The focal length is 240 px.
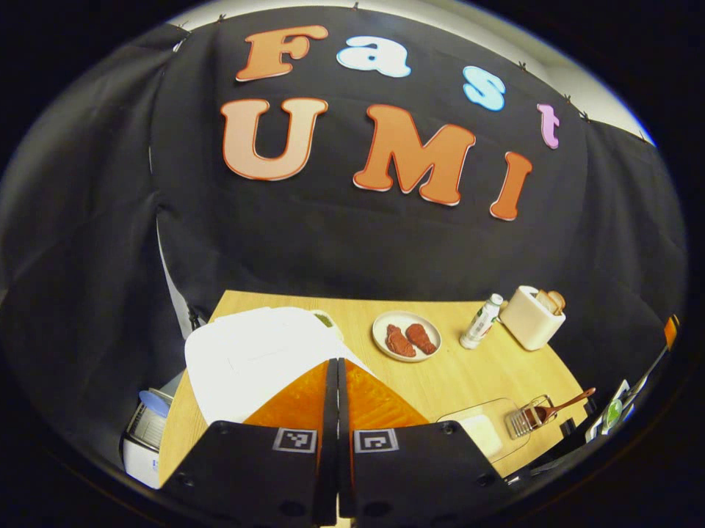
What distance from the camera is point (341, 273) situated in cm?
78.9

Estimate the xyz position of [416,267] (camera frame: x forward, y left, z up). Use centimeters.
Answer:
(78.9, -22.0, -1.3)

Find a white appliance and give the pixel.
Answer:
[148, 436]

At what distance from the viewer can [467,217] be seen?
2.309 feet

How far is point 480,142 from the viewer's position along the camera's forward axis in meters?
0.572

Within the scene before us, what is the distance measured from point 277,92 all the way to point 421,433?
0.787 metres

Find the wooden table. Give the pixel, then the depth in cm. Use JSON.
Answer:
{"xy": [453, 381], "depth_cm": 42.2}

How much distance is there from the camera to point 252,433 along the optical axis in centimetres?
6.3

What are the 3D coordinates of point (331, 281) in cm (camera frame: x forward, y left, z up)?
(80.6, 7.2, -7.1)

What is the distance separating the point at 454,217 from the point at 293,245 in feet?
1.749

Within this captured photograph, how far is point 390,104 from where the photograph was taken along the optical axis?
512 mm

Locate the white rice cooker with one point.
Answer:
(255, 359)

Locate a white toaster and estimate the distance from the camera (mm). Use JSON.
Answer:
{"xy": [532, 316], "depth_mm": 580}

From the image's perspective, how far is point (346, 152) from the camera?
0.585m

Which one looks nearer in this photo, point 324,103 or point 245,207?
point 324,103

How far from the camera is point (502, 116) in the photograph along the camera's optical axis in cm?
51.9

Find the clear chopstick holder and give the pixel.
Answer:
(529, 419)

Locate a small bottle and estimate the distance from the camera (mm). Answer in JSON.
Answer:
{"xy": [481, 322], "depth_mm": 531}

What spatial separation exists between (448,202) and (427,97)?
38.7 cm

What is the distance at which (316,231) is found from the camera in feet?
2.327

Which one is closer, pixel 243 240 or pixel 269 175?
pixel 269 175

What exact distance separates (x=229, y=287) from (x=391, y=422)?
88.5cm
